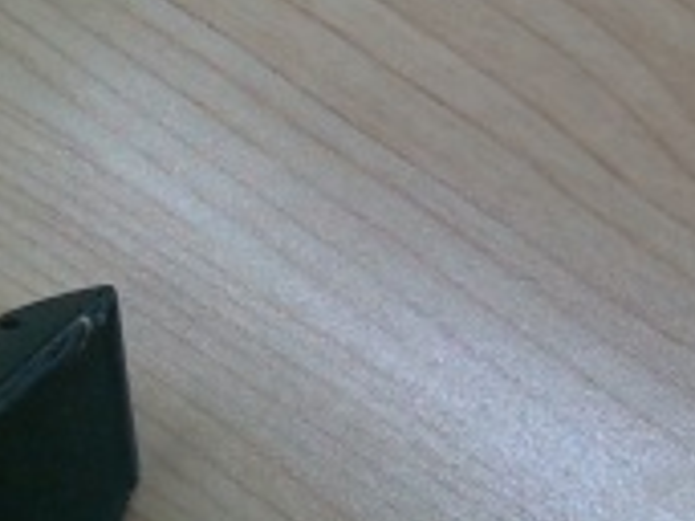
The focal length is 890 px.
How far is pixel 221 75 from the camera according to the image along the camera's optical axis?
128mm

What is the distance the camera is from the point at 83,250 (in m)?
0.117

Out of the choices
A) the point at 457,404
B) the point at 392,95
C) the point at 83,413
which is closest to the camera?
the point at 83,413

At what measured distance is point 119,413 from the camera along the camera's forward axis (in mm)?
87

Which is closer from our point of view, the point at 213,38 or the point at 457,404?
the point at 457,404

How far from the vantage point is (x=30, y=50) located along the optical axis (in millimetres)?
134

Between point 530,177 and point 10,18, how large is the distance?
81mm

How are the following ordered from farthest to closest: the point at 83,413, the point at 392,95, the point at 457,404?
the point at 392,95 > the point at 457,404 > the point at 83,413

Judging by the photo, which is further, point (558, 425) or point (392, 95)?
point (392, 95)

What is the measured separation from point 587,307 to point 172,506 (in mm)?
53

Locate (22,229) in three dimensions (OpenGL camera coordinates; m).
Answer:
(-0.041, 0.004, -0.120)

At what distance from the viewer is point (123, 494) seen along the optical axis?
0.098 m

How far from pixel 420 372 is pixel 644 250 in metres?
0.032

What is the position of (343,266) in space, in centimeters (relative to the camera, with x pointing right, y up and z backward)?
(0.0, -0.1, -11.2)

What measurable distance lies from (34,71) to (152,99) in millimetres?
18

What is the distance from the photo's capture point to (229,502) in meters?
0.100

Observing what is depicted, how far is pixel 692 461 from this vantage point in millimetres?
95

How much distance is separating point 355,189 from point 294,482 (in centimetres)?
3.9

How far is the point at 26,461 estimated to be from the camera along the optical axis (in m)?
0.072

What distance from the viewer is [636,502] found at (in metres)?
0.093

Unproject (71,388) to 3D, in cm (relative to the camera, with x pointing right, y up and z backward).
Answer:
(-2.3, -1.1, -7.8)
